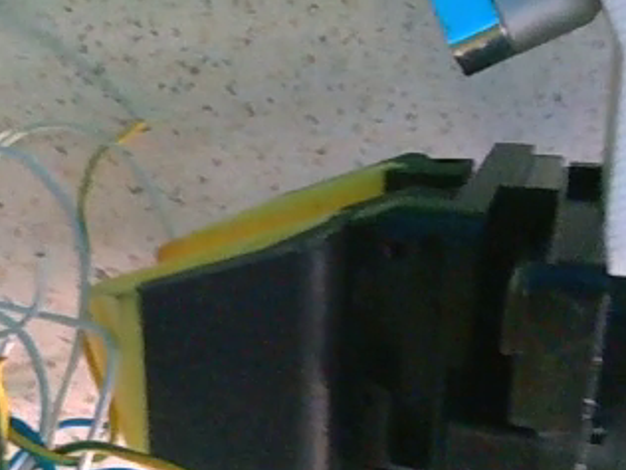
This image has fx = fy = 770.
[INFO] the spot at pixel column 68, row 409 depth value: 20.1 cm
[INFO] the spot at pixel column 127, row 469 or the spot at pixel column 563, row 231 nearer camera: The spot at pixel column 563, row 231
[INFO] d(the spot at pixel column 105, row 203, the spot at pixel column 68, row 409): 5.7 cm
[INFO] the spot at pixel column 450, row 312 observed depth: 11.6 cm
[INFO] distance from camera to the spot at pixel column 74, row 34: 21.0 cm
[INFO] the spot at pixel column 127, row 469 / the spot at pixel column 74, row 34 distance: 12.2 cm
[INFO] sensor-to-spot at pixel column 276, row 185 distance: 24.0 cm
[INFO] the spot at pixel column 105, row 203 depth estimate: 21.1 cm
